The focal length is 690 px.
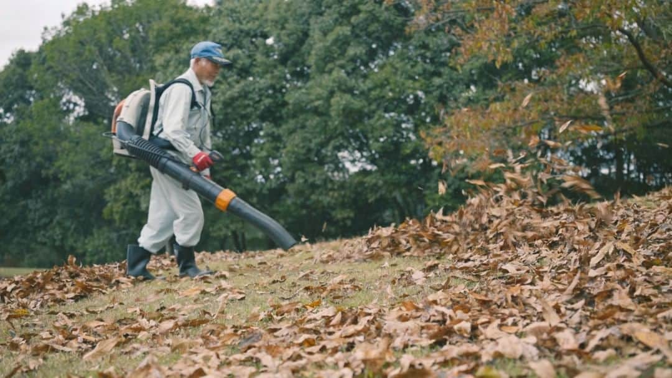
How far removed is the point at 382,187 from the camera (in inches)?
1018

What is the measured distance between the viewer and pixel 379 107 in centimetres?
2541

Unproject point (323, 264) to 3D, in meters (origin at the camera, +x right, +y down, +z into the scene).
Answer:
(-0.15, 0.89, 8.15)

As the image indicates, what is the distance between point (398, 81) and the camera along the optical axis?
972 inches

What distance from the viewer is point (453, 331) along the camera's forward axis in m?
3.70

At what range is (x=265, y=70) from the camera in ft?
94.4

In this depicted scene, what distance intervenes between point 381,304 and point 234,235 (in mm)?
29198

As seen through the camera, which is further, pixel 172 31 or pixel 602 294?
pixel 172 31

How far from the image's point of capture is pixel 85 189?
3600 centimetres

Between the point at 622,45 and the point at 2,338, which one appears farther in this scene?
the point at 622,45

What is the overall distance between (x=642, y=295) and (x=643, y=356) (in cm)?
114

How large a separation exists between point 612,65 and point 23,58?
127 feet

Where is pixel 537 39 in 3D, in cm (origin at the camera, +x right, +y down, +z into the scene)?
(503, -372, 1720)

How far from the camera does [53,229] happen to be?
123ft

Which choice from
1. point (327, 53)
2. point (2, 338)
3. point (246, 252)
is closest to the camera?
point (2, 338)

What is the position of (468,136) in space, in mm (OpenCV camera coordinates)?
(2891, -1156, 15102)

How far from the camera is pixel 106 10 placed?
125 ft

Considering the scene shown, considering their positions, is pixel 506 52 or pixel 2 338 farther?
pixel 506 52

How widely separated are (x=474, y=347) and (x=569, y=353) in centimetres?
43

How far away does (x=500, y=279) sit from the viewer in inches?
207

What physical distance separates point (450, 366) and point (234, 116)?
26.3 meters

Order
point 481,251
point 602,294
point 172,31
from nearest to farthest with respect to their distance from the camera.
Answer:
point 602,294 < point 481,251 < point 172,31

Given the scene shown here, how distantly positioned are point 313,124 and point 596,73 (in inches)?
509
